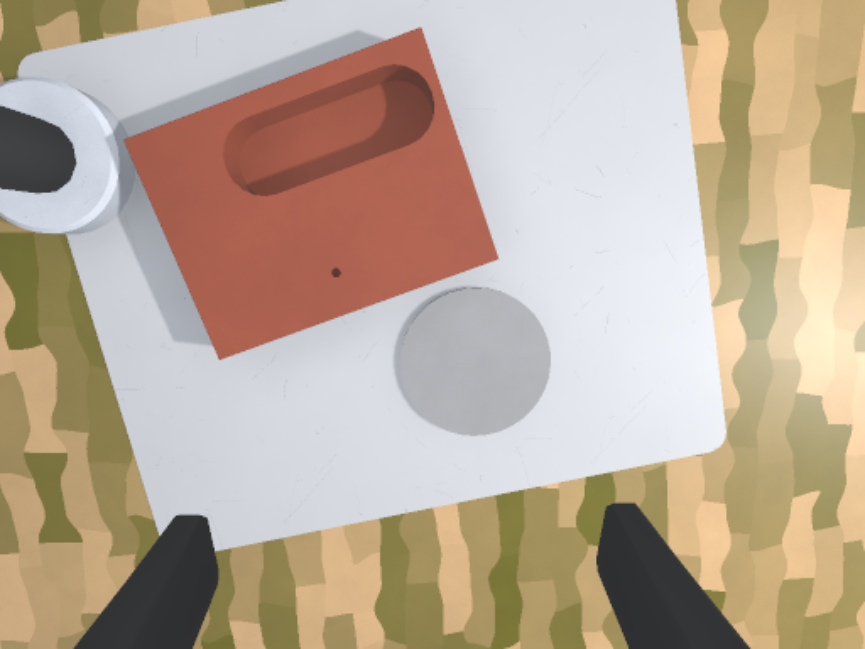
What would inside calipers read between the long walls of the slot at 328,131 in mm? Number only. 44
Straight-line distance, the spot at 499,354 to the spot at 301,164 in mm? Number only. 175
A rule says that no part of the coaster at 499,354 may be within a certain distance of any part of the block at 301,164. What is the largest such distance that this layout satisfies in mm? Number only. 12
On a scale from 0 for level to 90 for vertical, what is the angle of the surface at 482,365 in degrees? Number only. 0
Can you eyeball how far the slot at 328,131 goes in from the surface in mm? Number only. 26
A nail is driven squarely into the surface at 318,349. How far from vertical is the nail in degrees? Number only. 0
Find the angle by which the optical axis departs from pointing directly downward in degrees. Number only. 9
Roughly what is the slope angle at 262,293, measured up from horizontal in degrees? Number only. 0
